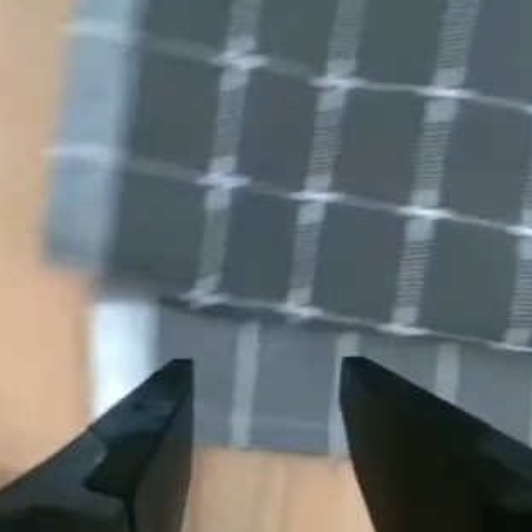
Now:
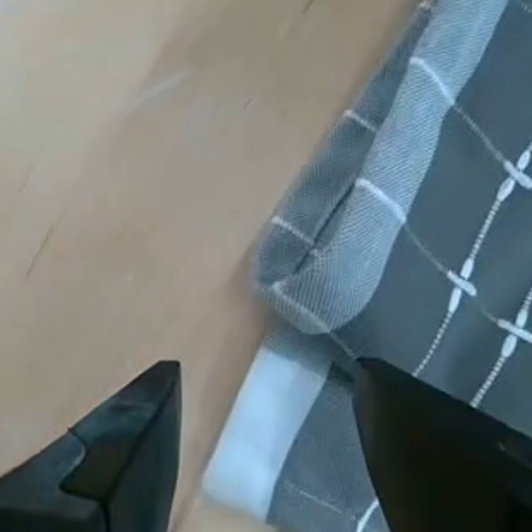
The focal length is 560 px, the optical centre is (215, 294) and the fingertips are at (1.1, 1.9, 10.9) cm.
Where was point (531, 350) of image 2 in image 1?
[339, 209]
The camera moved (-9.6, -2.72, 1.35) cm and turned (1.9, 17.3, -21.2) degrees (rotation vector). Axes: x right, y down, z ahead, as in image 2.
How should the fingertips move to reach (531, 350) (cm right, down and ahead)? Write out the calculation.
In image 1: (339, 209)
Lens distortion: small
Without the rotation = (339, 209) rotated by (-1.9, -17.3, 21.2) degrees = (190, 248)
Shift in x = 190 - 531 = -341 px
Pixels from centre = 190 - 215 = -25 px
Depth = (focal length · move right - pixels from centre · move ahead) / shift = (560 · (-9.6) - (-25) · 1.35) / (-341) = (-5376 - (-33.75)) / (-341) = -5342.25 / (-341) = 15.7 cm
Right of the camera = (x - centre x) · depth / focal length = (531 - 215) · 15.7 / 560 = 8.9 cm
Down from the camera = (y - centre y) · depth / focal length = (350 - 294) · 15.7 / 560 = 1.6 cm
From the fingertips = (right, down, depth) - fingertips = (8.9, 1.6, 15.7) - (1.1, 1.9, 10.9) = (7.8, -0.3, 4.8) cm
Is that point where the fingertips would close? no
